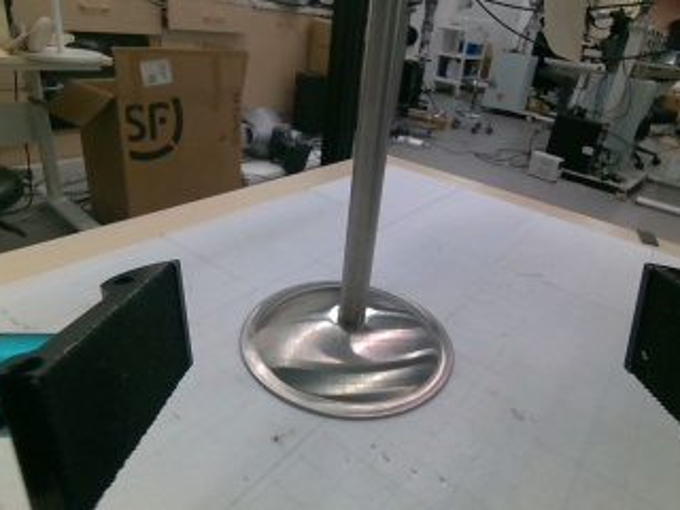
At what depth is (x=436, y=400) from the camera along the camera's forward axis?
11.33 inches

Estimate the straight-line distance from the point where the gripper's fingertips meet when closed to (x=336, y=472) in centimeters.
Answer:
16.1

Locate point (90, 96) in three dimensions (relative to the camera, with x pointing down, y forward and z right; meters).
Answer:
(-0.510, 1.516, -0.802)

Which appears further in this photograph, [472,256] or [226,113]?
[226,113]

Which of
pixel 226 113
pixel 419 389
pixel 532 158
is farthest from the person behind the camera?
pixel 532 158

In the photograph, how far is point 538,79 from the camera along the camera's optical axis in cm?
419.4

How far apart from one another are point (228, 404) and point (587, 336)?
11.21 inches

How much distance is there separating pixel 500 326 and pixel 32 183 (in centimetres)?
209.8

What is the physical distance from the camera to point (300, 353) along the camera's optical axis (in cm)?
30.7

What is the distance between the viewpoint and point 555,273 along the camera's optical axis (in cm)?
46.3

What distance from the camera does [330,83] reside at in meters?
1.501

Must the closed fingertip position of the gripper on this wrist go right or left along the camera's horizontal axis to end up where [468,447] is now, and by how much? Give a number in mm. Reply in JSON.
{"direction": "right", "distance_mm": 58}

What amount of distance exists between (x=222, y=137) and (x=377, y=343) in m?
1.714

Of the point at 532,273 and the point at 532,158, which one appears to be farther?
the point at 532,158

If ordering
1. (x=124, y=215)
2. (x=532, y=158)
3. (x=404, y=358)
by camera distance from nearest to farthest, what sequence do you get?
(x=404, y=358)
(x=124, y=215)
(x=532, y=158)

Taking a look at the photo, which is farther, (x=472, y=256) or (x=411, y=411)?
(x=472, y=256)

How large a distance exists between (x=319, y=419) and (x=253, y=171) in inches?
87.71

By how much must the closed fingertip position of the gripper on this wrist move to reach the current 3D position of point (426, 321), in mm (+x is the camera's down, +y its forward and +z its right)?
(44, 241, 52)

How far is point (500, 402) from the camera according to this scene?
11.43 inches

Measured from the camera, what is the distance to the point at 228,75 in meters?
1.790

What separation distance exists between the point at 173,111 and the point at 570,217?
1.447 metres

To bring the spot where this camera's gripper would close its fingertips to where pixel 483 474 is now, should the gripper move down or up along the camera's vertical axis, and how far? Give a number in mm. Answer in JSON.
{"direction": "down", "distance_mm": 110}

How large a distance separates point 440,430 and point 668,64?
13.901 ft

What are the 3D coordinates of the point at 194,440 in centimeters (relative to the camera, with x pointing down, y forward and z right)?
(9.8, 24.5, -7.6)

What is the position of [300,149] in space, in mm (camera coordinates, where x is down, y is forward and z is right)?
(-550, 2430, -203)

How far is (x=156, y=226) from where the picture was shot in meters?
0.465

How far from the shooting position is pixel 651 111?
333.9 cm
